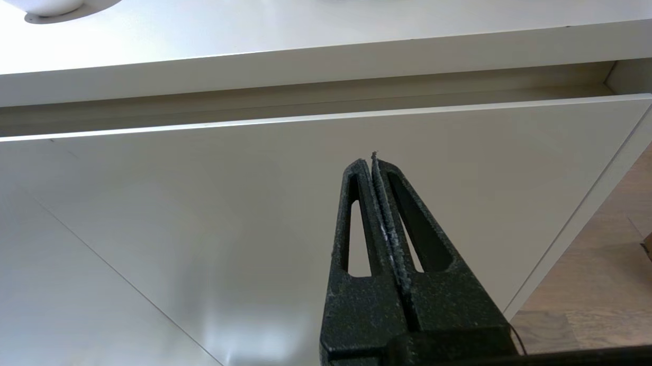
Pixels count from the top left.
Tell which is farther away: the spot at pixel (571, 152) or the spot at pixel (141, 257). The more distant is the spot at pixel (141, 257).
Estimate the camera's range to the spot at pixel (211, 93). It's about 26.8 centimeters away.
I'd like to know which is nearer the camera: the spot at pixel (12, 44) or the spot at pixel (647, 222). It's the spot at pixel (12, 44).
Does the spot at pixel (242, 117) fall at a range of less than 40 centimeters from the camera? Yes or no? yes
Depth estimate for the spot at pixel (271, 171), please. That's 29.6 centimeters.
